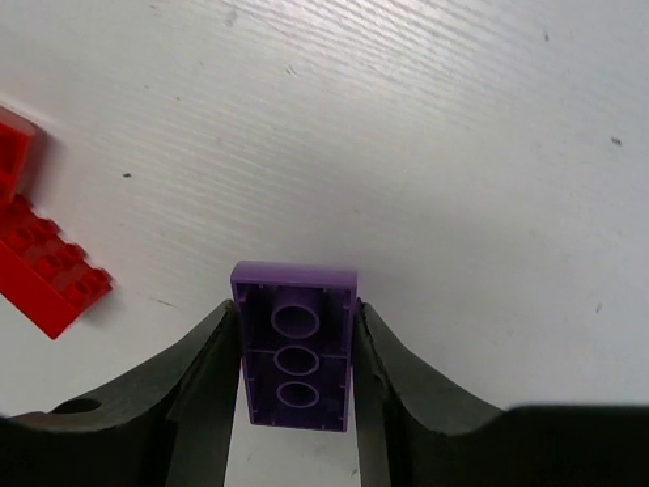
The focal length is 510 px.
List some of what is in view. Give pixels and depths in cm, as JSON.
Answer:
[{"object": "purple brick", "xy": [295, 351], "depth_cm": 14.7}]

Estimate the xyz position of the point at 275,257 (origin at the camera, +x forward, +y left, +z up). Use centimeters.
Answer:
(23.2, 2.2, -0.6)

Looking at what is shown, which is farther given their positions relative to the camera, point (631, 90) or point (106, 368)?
point (106, 368)

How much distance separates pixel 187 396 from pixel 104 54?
0.179 metres

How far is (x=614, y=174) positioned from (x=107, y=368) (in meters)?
0.250

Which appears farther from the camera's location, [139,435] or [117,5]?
[117,5]

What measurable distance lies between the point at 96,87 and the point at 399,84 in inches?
5.02

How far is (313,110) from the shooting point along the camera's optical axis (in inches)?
8.46

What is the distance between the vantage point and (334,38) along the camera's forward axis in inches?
8.16

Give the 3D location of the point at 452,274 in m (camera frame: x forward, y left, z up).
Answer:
(0.231, -0.057, -0.014)

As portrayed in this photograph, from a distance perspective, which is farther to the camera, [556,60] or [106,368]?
[106,368]

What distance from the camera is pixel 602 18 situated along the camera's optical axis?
201 mm

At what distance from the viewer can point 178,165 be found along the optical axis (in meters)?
0.223

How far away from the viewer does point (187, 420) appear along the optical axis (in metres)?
0.083

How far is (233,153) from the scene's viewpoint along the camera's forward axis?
22.1cm

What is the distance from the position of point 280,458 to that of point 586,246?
0.180 m

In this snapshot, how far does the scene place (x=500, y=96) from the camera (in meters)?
0.210

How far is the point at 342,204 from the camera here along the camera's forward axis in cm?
22.5
